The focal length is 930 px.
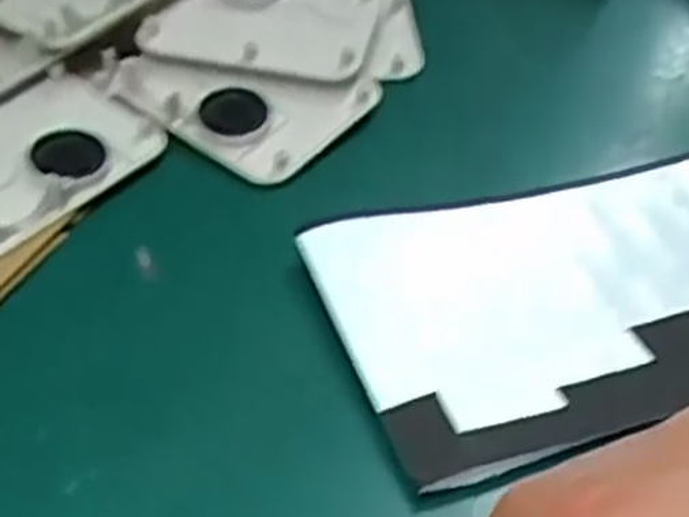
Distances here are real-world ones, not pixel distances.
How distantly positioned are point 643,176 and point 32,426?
313mm

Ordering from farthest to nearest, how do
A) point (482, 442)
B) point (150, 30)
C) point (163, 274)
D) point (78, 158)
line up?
point (150, 30) > point (78, 158) > point (163, 274) > point (482, 442)

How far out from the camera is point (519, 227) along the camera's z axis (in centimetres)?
47.3

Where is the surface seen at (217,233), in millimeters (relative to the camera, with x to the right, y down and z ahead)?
(-59, -11, 436)

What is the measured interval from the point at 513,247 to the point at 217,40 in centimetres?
19.4

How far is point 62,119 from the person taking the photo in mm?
494

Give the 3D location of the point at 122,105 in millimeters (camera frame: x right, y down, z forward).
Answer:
(-119, -82, 500)

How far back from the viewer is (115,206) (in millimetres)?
451

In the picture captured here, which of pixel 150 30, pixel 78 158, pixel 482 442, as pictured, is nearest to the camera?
pixel 482 442

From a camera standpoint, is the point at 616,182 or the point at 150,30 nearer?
the point at 616,182

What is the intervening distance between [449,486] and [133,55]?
302mm

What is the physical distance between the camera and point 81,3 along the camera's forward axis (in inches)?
19.93

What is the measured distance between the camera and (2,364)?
1.266ft

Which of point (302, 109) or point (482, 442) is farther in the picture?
point (302, 109)

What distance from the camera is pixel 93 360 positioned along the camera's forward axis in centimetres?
38.8

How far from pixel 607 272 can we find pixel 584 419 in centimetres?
15.9

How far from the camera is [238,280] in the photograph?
412 millimetres

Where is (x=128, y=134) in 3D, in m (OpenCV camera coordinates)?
(-0.111, -0.064, 0.479)

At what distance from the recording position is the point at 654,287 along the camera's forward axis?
1.726 ft

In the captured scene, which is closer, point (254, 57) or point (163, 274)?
point (163, 274)

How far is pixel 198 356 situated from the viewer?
388 mm

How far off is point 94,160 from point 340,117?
0.424 ft

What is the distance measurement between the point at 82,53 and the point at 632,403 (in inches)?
13.12
